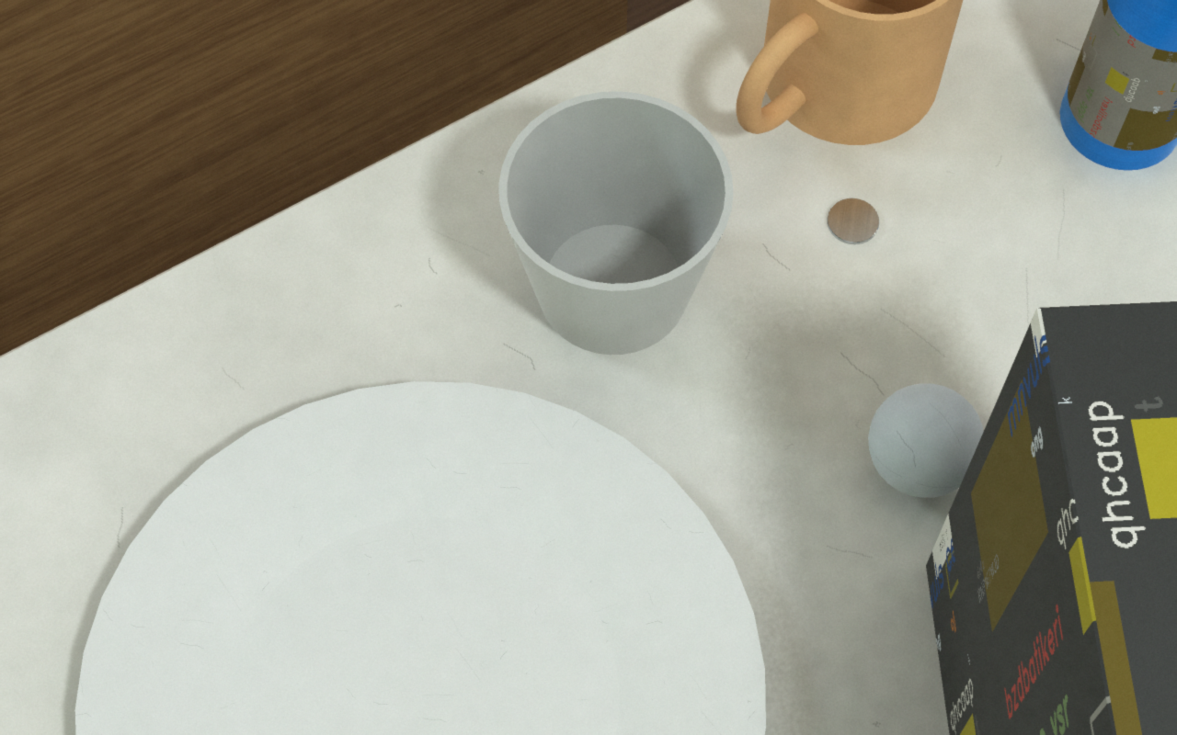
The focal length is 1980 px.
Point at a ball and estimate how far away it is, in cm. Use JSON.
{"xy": [924, 439], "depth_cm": 72.0}
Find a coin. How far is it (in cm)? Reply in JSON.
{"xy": [852, 220], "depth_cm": 80.7}
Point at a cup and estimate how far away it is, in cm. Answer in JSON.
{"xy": [615, 215], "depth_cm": 79.9}
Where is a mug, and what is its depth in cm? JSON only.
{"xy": [848, 67], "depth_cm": 77.8}
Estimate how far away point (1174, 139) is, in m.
0.810
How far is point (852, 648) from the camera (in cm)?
72.7
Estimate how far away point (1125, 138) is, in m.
0.801
